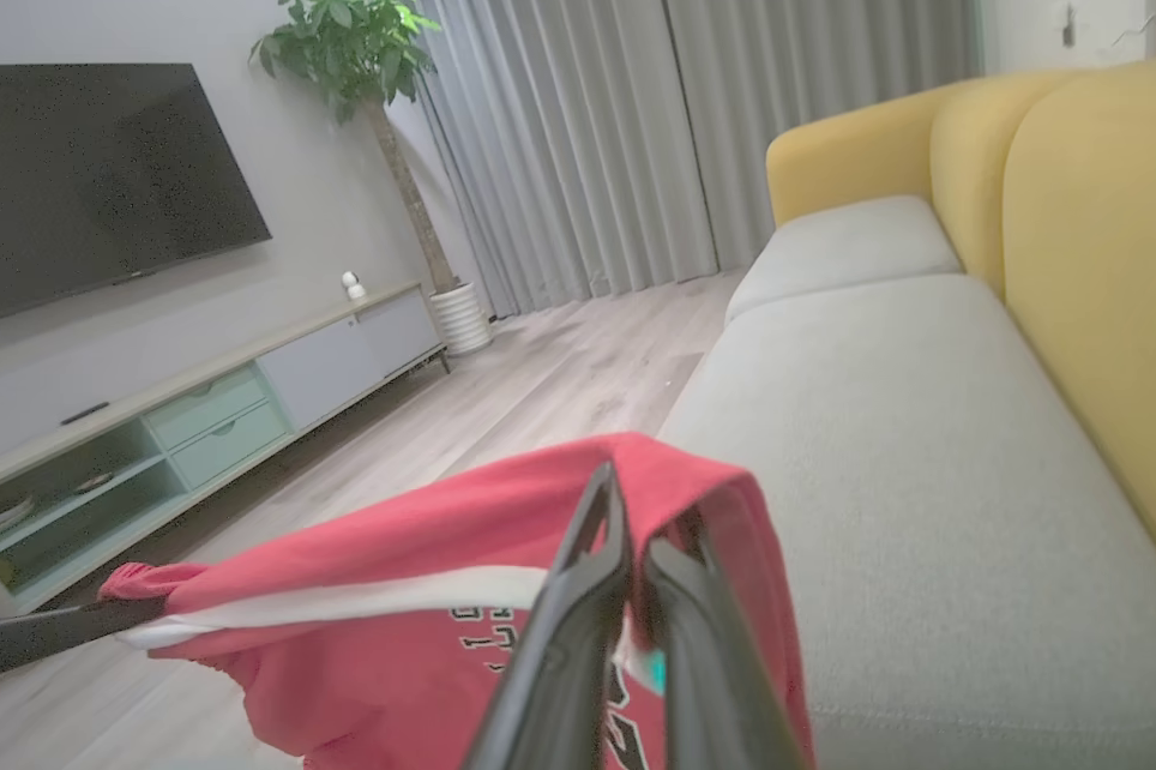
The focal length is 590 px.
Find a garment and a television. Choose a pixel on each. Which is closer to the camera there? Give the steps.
Garment: pixel (360, 603), depth ≈ 17.7 cm
Television: pixel (56, 184), depth ≈ 188.1 cm
Compare the depths: 17.7 < 188.1
Answer: garment
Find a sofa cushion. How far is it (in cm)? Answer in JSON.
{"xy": [1016, 679], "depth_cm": 41.9}
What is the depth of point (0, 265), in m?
1.73
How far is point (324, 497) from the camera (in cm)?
207.1
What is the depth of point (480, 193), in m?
3.89
